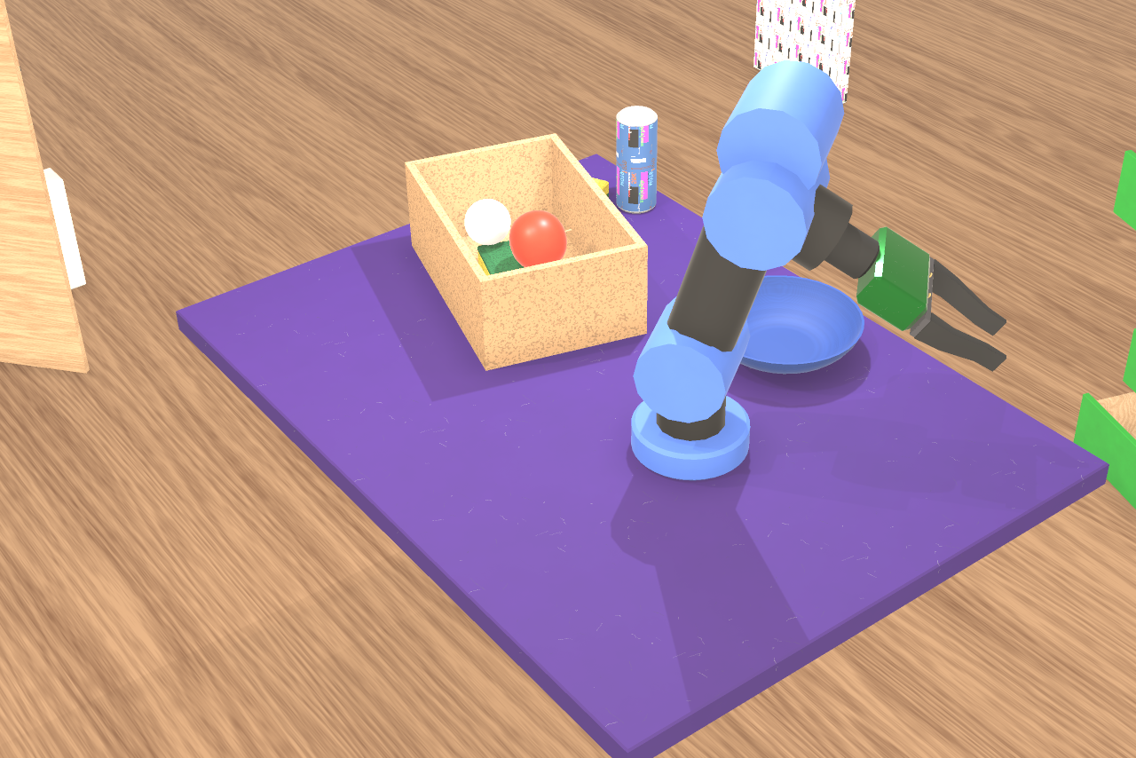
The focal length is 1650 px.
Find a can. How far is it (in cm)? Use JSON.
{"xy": [636, 159], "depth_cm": 212.2}
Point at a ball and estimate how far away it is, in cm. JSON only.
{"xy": [487, 222], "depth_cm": 200.0}
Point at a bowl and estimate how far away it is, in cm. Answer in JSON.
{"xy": [800, 326], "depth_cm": 194.3}
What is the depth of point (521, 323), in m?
1.871
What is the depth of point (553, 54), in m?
4.625
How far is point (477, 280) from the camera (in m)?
1.834
